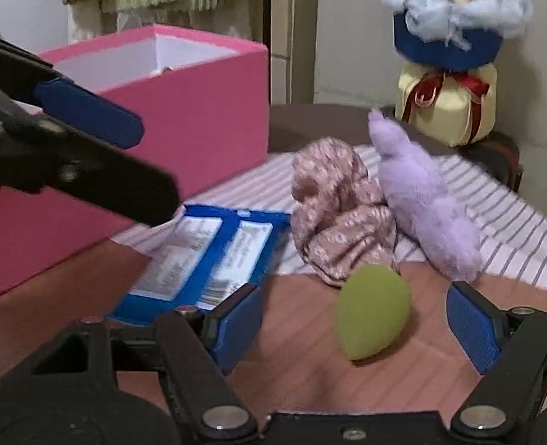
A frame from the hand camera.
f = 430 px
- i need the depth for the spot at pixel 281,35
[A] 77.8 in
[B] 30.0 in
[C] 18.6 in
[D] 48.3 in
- D
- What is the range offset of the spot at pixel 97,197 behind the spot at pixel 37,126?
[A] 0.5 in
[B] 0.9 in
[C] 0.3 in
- B
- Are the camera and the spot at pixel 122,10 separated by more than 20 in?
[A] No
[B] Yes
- B
